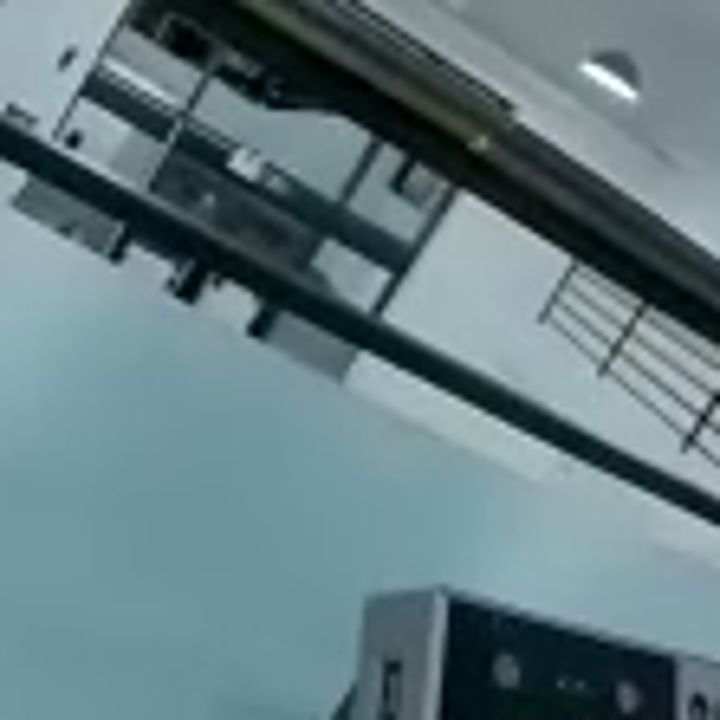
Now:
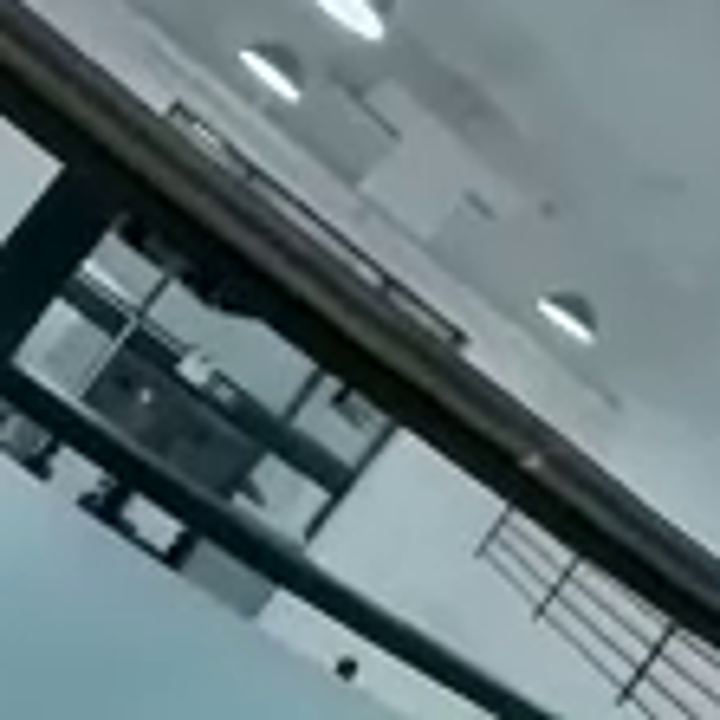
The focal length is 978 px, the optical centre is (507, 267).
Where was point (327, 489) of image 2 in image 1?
[390, 268]
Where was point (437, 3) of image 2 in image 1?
out of view
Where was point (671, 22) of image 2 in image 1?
out of view
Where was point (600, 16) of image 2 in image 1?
out of view
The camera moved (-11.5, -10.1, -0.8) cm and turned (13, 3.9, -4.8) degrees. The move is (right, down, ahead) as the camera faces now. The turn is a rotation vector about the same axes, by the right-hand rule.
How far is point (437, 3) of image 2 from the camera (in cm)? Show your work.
Same point in image 1: out of view, so can't triangulate
Depth ~ 513.2 cm
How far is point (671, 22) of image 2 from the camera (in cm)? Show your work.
Same point in image 1: out of view, so can't triangulate
Depth ~ 418.6 cm
